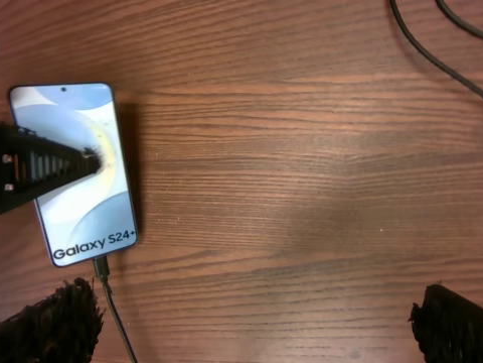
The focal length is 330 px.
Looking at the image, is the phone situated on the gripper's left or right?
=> left
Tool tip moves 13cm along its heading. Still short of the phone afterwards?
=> yes
